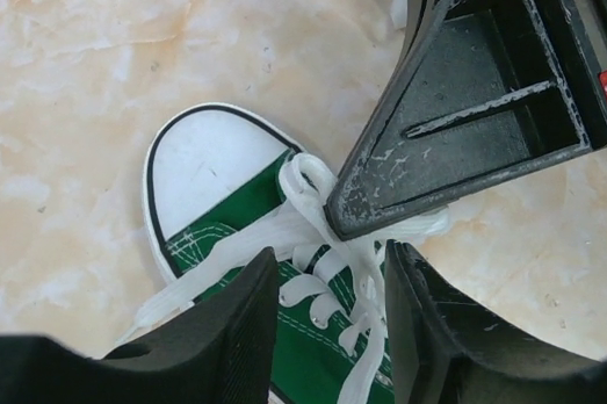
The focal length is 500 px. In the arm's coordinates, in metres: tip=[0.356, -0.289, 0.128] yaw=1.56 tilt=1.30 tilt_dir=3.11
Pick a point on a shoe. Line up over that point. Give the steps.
Shoe: pixel (236, 185)
Spot straight below the gripper: (329, 293)
Offset right in the image ≈ -0.042 m
Offset up in the image ≈ 0.051 m
Image right, in the arm's axes = (cos(yaw), sin(yaw)) = (cos(1.56), sin(1.56)) = (0.011, 1.000)
Image up, in the arm's axes = (-sin(yaw), cos(yaw)) = (-1.000, 0.011)
Move = offset right × image right + offset up × image up = -0.042 × (0.011, 1.000) + 0.051 × (-1.000, 0.011) = (-0.051, -0.041) m
Goal = tip + move = (0.356, -0.289) + (-0.051, -0.041) = (0.305, -0.330) m
Length of the move = √((-0.051)² + (-0.041)²) = 0.065 m
Lined up before the move (within 0.02 m)? 0.065 ≥ 0.02, so no
